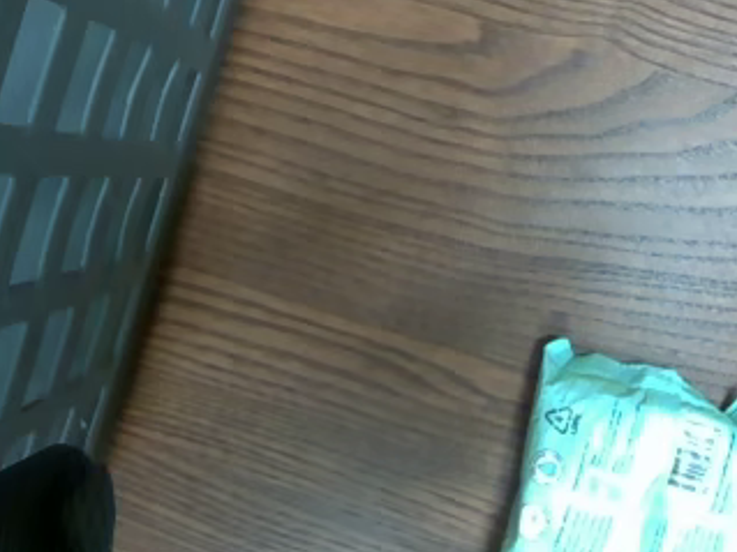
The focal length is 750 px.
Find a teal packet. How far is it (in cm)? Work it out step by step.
Location: (636, 456)
Endpoints: (520, 488), (722, 539)
Apparent size = √((722 − 520)² + (539 − 488)²) = 208 px
True size ≈ 7.0 cm
Distance = focal length × true size / apparent size = 750 × 7.0 / 208 = 25.2 cm
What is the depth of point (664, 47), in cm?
27.7
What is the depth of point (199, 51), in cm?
26.1
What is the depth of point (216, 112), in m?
0.289
